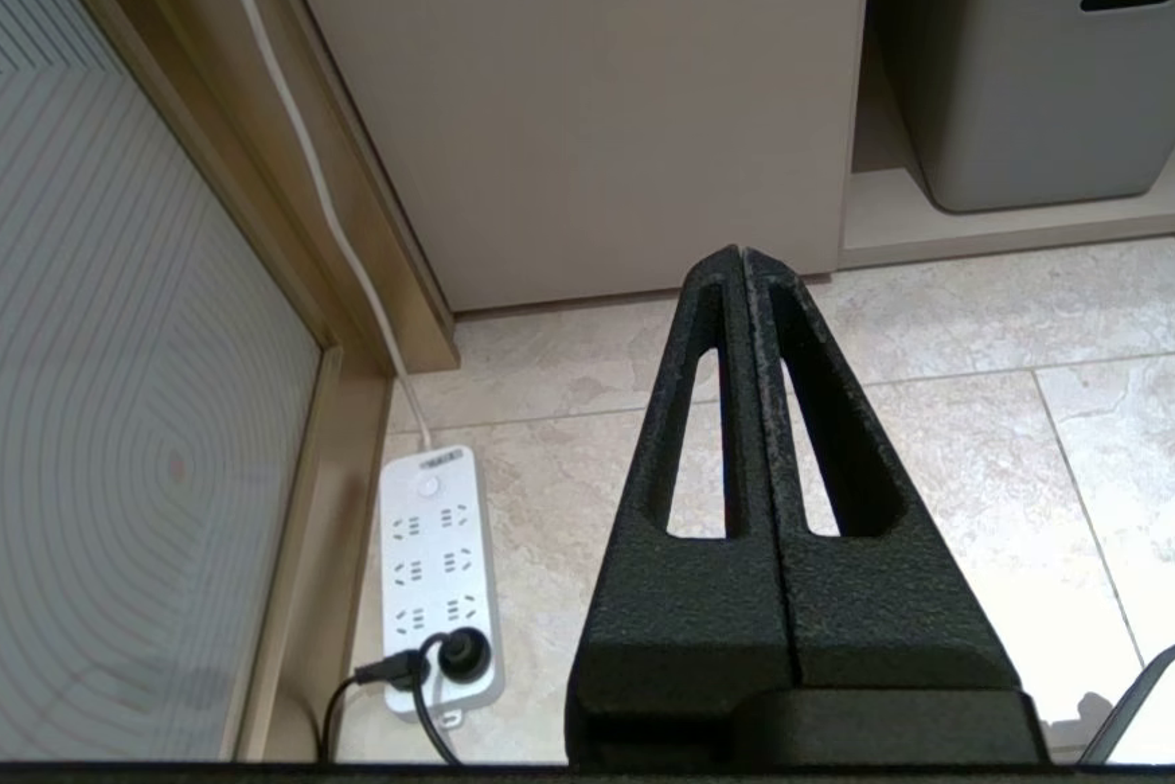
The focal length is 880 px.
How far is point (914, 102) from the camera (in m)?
0.95
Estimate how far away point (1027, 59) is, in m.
0.76
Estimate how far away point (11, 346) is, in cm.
44.1
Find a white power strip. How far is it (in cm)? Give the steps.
Pixel: (438, 574)
Edges: (419, 453), (451, 729)
Span in the image = √((451 - 419)² + (729 - 453)²) = 278 px
Physical span ≈ 24.5 cm
Depth = focal length · physical span / span in the image = 880 · 24.5 / 278 = 77.6 cm
